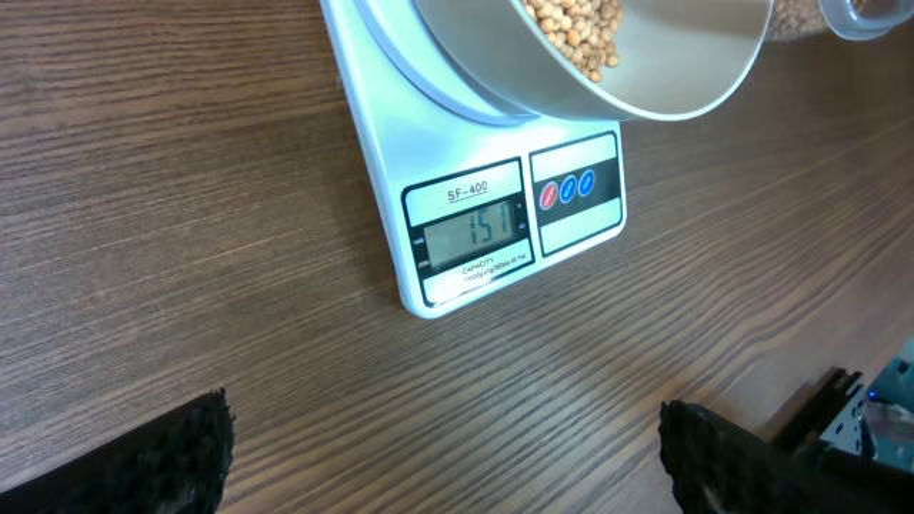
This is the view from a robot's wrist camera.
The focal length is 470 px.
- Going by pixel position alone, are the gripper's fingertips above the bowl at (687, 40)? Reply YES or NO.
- NO
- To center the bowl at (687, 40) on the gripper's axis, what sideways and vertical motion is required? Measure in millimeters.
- 102 mm to the right and 69 mm up
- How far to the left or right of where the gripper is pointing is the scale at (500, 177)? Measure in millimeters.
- 20 mm to the right
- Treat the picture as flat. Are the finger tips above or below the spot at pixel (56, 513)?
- above
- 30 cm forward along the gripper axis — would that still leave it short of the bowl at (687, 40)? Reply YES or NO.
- NO
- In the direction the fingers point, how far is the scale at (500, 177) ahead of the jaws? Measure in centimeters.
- roughly 14.2 cm
